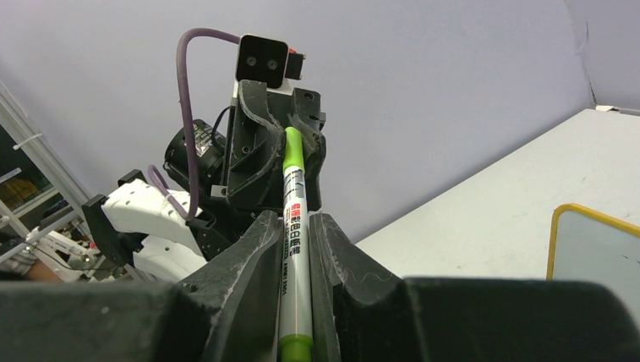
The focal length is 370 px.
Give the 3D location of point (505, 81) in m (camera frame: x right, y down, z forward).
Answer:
(0.394, -0.211, 0.788)

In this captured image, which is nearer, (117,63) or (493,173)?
(117,63)

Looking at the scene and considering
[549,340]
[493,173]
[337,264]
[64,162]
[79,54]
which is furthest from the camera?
[493,173]

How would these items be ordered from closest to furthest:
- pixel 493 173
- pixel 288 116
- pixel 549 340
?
pixel 549 340, pixel 288 116, pixel 493 173

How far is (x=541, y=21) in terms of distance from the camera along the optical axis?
75.8cm

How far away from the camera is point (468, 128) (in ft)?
2.656

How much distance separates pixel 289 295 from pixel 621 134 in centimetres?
82.9

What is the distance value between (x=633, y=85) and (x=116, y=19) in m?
0.984

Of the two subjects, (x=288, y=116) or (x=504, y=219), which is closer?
(x=288, y=116)

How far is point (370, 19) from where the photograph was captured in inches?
27.71

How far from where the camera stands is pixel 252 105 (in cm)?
26.0

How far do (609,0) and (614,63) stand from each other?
12.8 centimetres

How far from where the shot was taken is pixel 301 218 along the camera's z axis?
13.9 centimetres

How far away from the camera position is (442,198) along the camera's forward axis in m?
0.820

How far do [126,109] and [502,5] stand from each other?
0.769 m

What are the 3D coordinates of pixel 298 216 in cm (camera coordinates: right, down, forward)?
(-0.8, 1.3, 14.1)

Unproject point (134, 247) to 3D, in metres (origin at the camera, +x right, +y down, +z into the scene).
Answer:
(-0.273, 0.097, 0.526)

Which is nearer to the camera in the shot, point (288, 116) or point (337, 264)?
point (337, 264)

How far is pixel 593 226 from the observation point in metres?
0.300

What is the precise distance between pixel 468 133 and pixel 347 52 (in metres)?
0.324

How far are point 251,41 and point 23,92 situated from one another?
1.985ft

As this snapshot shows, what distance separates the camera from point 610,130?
2.375 ft

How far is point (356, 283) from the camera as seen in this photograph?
0.249 feet
